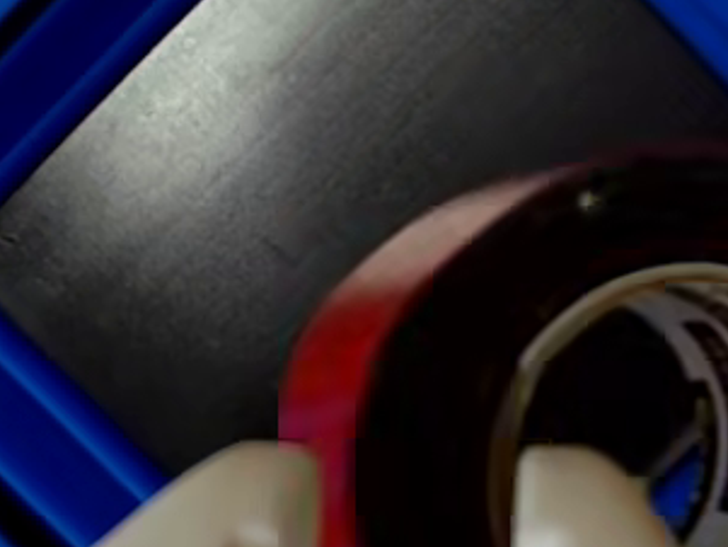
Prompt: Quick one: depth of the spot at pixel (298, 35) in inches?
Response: Approx. 6.6 inches

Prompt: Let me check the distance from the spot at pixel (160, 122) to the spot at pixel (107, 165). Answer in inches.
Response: Approx. 0.7 inches

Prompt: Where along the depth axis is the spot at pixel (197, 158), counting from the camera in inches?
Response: Approx. 6.6 inches

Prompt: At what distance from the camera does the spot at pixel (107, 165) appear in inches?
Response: Approx. 6.7 inches

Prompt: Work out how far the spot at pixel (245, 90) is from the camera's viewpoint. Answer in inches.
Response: Approx. 6.6 inches

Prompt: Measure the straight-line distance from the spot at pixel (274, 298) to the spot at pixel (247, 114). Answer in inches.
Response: Approx. 2.0 inches

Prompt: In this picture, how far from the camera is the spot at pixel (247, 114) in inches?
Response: Approx. 6.6 inches

